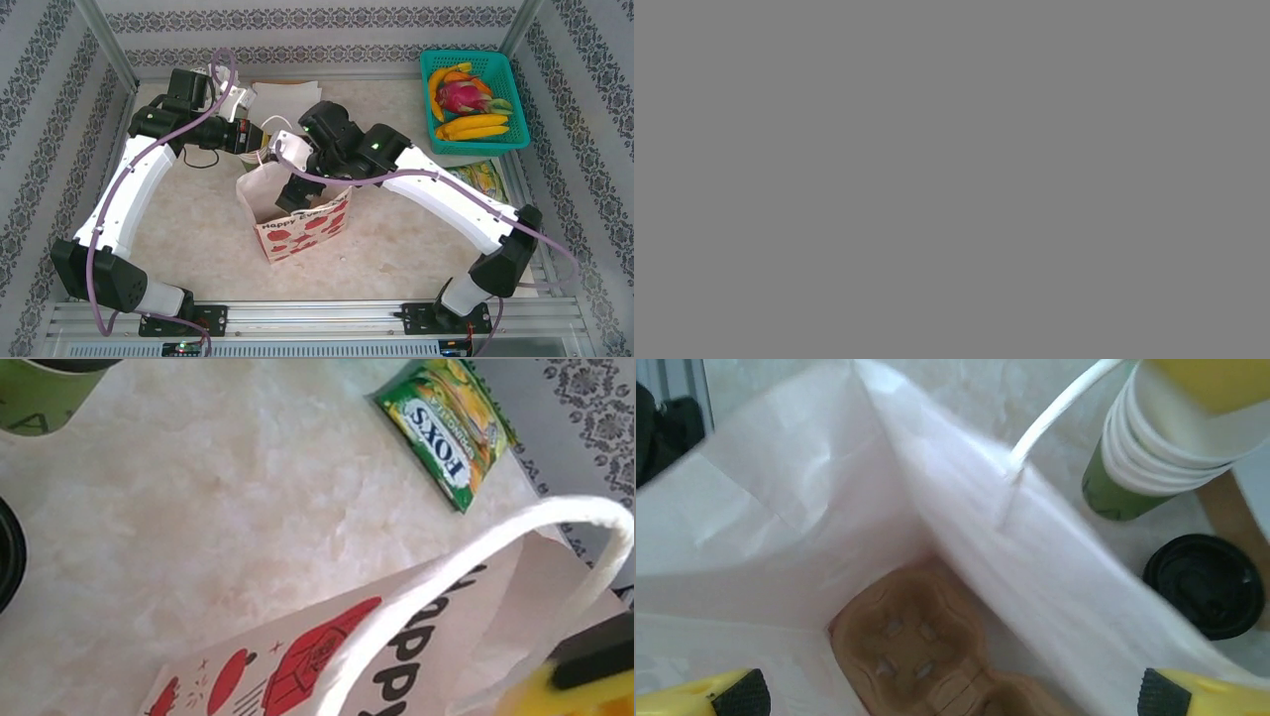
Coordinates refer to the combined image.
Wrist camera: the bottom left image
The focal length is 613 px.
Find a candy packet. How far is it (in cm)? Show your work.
Location: (449, 421)
Edges: (412, 371), (487, 472)
Size in pixels = sqrt((487 - 412)**2 + (472 - 371)**2) = 126 px
Actual size ~ 12.7 cm
Depth = focal length * actual size / size in pixels = 613 * 12.7 / 126 = 61.8 cm
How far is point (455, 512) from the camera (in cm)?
60.4
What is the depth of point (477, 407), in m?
0.620
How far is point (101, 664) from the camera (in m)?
0.372
